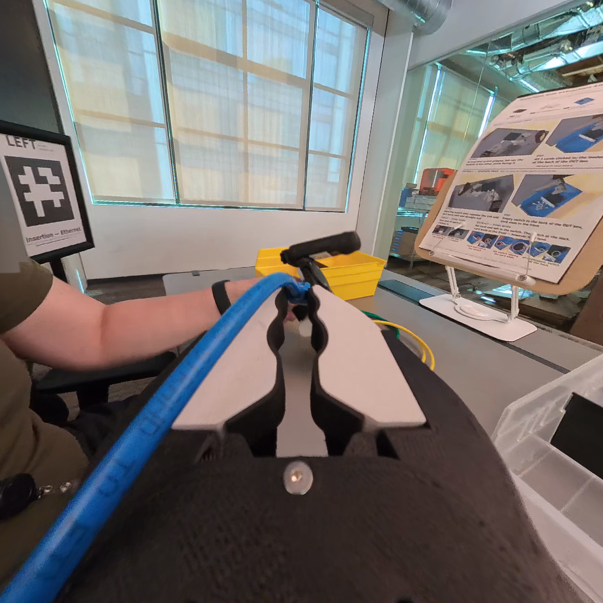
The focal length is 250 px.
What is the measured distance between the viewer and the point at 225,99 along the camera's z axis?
2547 mm

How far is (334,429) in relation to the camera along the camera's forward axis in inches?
2.84

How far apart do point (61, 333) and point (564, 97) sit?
1.02 metres

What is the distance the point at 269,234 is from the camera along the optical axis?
3247mm

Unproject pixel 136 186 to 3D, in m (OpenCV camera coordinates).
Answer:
(-1.579, -1.106, 2.425)

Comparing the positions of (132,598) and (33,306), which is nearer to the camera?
(132,598)

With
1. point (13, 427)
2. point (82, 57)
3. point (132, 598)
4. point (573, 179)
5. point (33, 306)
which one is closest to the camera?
point (132, 598)

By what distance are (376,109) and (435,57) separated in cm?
74.0

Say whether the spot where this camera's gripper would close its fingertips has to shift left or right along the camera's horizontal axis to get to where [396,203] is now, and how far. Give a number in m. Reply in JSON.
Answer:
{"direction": "right", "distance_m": 1.370}

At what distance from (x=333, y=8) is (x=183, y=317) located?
3878 mm

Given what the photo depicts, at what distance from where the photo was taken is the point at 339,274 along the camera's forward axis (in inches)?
23.96

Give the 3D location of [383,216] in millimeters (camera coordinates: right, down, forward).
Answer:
(1240, -1273, 3805)

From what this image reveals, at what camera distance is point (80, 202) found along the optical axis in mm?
761

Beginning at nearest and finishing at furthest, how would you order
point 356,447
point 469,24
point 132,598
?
1. point 132,598
2. point 356,447
3. point 469,24

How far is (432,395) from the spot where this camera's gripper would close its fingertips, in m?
0.09

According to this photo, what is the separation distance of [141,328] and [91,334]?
0.07 meters

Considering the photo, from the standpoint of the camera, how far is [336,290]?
2.070ft

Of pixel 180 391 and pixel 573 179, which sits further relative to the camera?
pixel 573 179

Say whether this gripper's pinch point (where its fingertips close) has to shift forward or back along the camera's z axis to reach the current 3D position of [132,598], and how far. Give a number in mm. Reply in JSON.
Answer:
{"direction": "back", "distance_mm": 108}

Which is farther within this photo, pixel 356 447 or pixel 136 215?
pixel 136 215

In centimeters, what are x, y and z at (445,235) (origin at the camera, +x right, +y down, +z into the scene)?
(35.0, -16.0, 61.4)

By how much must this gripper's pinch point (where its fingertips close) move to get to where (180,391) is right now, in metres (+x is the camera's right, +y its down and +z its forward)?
(-0.030, 0.030, -0.080)

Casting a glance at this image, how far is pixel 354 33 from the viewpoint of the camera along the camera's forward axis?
293.9cm

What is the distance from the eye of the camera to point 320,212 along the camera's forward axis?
3.52 meters

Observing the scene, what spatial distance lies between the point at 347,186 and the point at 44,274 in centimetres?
381.8

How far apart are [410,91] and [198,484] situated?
4327 millimetres

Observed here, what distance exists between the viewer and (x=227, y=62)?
244.9 cm
